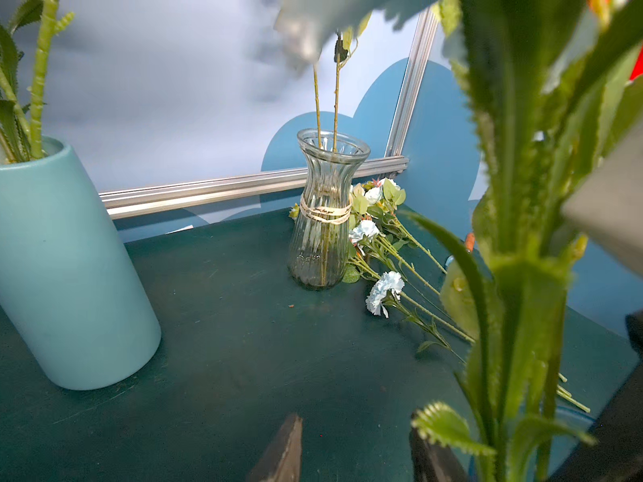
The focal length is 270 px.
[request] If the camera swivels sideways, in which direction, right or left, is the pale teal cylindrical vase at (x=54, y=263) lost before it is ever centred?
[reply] Right.
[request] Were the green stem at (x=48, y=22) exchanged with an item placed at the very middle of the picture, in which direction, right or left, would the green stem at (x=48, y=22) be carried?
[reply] Right.
